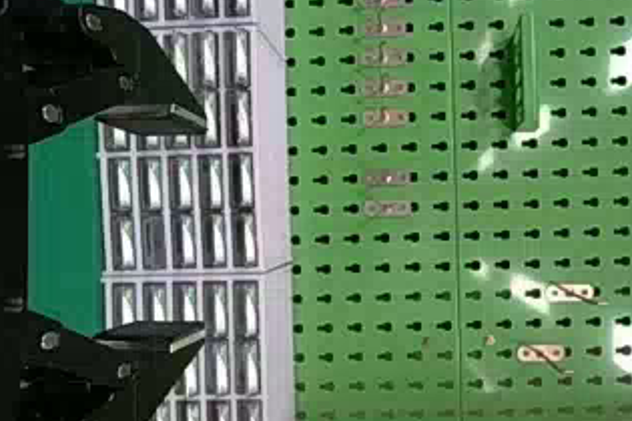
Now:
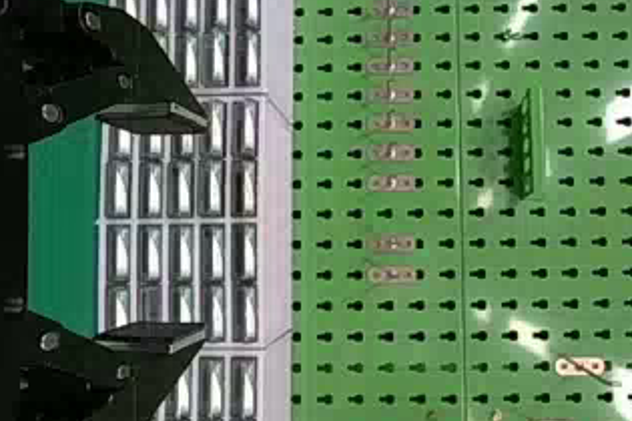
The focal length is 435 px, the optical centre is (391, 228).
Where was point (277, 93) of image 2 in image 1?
[268, 24]
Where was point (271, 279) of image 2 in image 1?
[269, 209]
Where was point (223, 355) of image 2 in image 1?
[226, 280]
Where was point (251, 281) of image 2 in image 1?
[249, 209]
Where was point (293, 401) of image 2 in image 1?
[296, 331]
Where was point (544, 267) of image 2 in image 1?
[536, 198]
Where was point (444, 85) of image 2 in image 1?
[436, 17]
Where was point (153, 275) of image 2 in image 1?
[155, 205]
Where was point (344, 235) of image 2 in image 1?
[339, 170]
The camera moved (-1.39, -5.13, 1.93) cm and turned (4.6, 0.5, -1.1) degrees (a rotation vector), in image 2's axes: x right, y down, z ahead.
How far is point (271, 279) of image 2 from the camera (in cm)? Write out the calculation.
In image 1: (269, 209)
Lens distortion: small
Corrected for the turn = (269, 209) rotated by (-4.6, -0.5, 1.1) degrees = (265, 242)
Disparity in y = 242 - 279 = -37 px
Pixels from centre = 242 - 228 = 14 px
Depth = (focal length * move down - pixels from centre * move ahead) / disparity = (435 * (-5.13) - 14 * 1.93) / (-37) = (-2231.55 - 27.02) / (-37) = -2258.57 / (-37) = 61.0 cm
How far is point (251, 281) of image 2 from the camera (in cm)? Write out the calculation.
In image 1: (249, 209)
Lens distortion: small
Corrected for the turn = (249, 209) rotated by (-4.6, -0.5, 1.1) degrees = (245, 241)
Disparity in y = 241 - 281 = -40 px
Pixels from centre = 241 - 228 = 13 px
Depth = (focal length * move down - pixels from centre * move ahead) / disparity = (435 * (-5.13) - 13 * 1.93) / (-40) = (-2231.55 - 25.09) / (-40) = -2256.64 / (-40) = 56.4 cm
